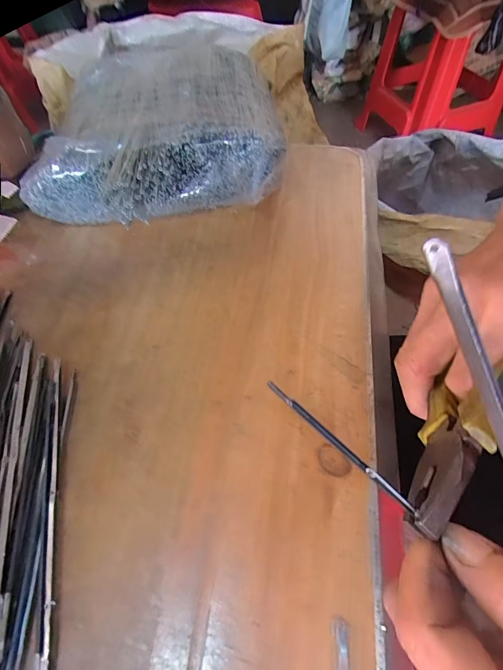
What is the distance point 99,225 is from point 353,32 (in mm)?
2147

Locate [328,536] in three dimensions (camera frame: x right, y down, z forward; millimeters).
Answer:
(42, 111, 196)

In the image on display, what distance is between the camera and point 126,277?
1.009ft

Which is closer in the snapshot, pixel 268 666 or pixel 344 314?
pixel 268 666

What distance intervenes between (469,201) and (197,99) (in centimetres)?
56.1

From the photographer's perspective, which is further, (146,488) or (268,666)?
(146,488)

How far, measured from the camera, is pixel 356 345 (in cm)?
25.6

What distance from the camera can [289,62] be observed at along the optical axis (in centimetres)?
42.8

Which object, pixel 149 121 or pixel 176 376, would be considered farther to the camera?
pixel 149 121

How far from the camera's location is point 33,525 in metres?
0.201

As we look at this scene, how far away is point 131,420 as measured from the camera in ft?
0.776

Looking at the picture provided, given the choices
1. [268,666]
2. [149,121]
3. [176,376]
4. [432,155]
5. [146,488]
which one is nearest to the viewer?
[268,666]

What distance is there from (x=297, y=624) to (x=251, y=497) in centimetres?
6.2

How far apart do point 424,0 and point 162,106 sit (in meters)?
1.402

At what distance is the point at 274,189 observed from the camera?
338 mm

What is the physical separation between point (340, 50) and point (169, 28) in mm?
1763

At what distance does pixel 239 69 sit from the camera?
34.7 centimetres

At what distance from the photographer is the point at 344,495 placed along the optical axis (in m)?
0.205

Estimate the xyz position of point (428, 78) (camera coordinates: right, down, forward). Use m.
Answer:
(0.621, -0.902, 1.257)

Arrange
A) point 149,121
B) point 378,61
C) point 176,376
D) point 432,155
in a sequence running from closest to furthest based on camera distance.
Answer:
point 176,376 → point 149,121 → point 432,155 → point 378,61

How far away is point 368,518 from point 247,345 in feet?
0.434

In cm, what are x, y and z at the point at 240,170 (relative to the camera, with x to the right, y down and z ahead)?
(-1.0, -14.0, 30.2)

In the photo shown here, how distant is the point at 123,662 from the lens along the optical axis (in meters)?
0.173
